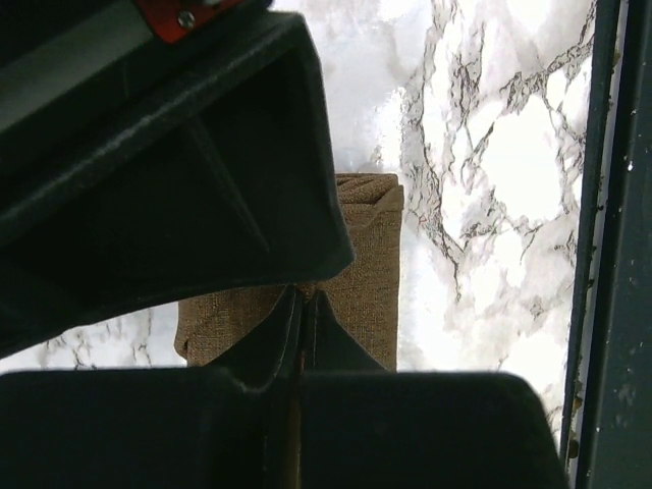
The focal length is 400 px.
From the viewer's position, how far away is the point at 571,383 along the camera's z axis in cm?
20.4

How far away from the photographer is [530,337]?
0.649 feet

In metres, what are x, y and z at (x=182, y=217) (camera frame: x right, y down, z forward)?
(-0.030, -0.007, 0.082)

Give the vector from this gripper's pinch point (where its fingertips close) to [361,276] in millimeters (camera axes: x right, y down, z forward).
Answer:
(19, -8, 11)

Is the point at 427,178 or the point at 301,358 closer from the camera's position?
the point at 301,358

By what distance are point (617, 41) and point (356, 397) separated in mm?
234

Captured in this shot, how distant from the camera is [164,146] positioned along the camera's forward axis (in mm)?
71

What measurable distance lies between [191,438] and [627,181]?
23.4cm

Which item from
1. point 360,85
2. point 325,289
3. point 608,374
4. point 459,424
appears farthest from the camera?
point 608,374

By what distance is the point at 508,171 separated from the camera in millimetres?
187

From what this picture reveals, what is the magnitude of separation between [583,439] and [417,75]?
206mm

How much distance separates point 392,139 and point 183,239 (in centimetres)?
12.1

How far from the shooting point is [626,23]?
0.187 metres

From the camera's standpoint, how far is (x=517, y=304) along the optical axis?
7.67 inches

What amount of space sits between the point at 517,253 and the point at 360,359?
0.139 m

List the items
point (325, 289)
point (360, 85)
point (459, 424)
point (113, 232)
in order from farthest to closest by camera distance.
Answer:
1. point (360, 85)
2. point (325, 289)
3. point (113, 232)
4. point (459, 424)

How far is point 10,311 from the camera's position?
60 millimetres

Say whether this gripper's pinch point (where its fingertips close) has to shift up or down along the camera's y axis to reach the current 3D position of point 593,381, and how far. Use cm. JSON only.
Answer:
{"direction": "down", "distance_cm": 5.1}

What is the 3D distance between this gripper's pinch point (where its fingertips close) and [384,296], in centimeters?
3.7

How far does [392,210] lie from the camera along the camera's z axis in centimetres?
15.4

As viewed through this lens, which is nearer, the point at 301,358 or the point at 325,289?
the point at 301,358

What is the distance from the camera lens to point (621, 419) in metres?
0.210

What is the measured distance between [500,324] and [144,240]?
172 millimetres

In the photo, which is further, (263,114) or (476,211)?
(476,211)

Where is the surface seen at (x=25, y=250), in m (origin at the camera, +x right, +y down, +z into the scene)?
(-0.048, 0.000, 0.063)

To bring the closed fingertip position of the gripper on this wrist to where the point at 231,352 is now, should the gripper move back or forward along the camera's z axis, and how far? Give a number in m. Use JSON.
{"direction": "back", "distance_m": 0.062}

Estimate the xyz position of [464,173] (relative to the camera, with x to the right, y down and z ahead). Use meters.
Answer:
(0.063, -0.035, 0.185)
